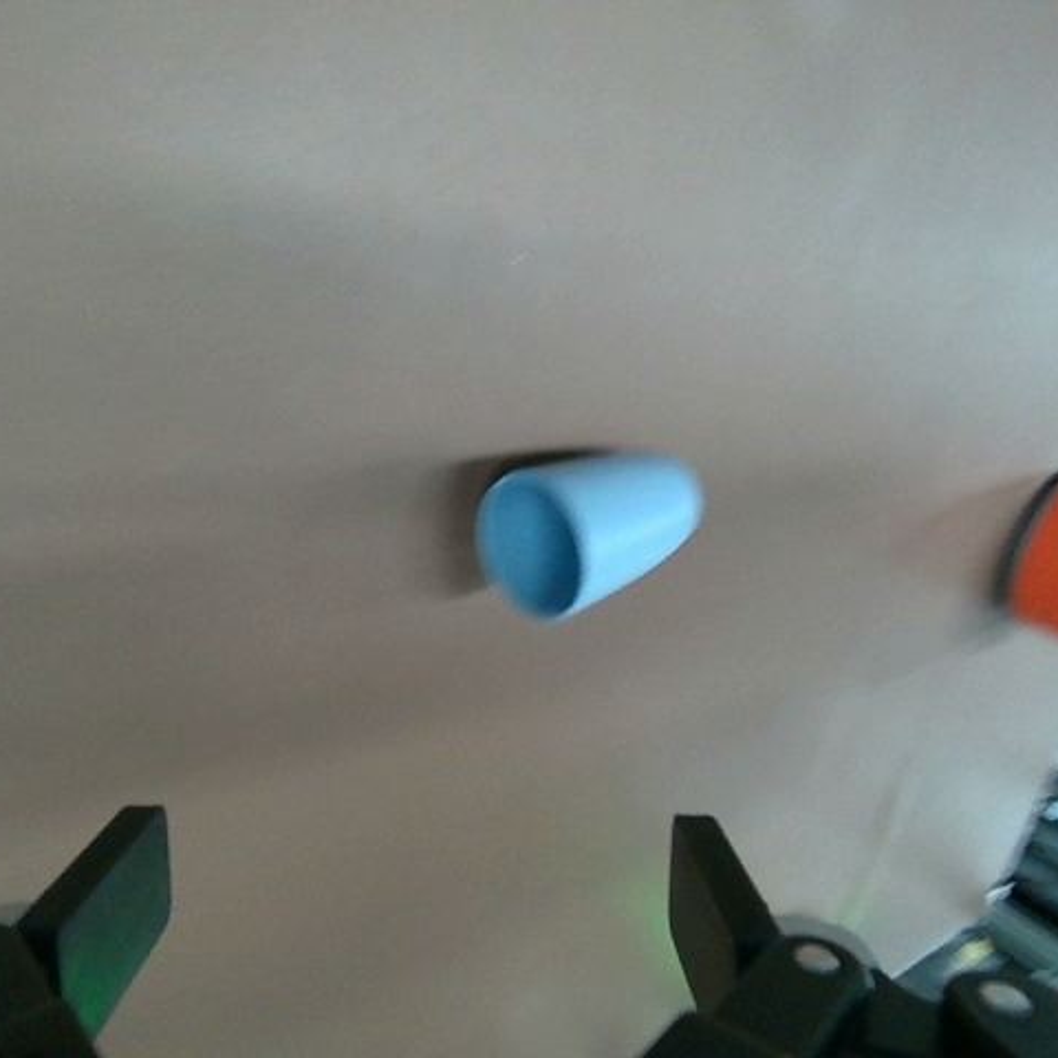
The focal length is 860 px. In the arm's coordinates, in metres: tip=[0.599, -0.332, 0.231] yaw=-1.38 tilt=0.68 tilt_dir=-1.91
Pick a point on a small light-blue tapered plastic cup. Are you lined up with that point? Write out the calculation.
Small light-blue tapered plastic cup: at (607, 538)
Where the gripper would land if lowered vertically: (116, 510)
Error right in the image ≈ 0.205 m
Error up in the image ≈ -0.044 m
Image right, in the arm's axes = (cos(yaw), sin(yaw)) = (cos(-1.38), sin(-1.38)) = (0.190, -0.982)
Image up, in the arm's axes = (-sin(yaw), cos(yaw)) = (0.982, 0.190)
Move = error right × image right + error up × image up = 0.205 × (0.190, -0.982) + (-0.044) × (0.982, 0.190) = (-0.004, -0.210) m
Goal = tip + move = (0.599, -0.332) + (-0.004, -0.210) = (0.595, -0.542) m
Length of the move = √((-0.004)² + (-0.210)²) = 0.210 m
Lined up (within 0.02 m)? 0.210 ≥ 0.02, so no
